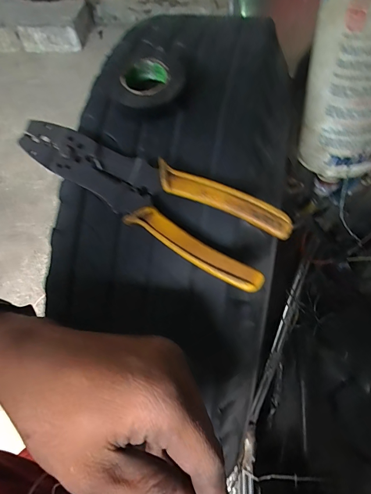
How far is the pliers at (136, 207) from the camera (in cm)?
24.9
